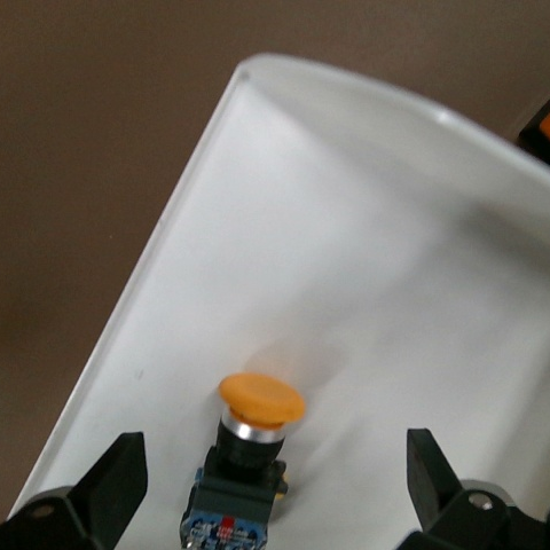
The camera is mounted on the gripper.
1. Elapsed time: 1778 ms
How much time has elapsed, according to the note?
1778 ms
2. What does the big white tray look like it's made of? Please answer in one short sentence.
It looks like it's made of smooth, glossy plastic.
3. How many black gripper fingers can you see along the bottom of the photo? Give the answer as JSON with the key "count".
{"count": 2}
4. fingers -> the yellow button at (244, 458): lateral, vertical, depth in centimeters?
1.8 to the left, 3.1 down, 4.2 forward
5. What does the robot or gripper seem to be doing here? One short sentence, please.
It seems to be reaching into a white tray to pick up or put down a push-button switch.
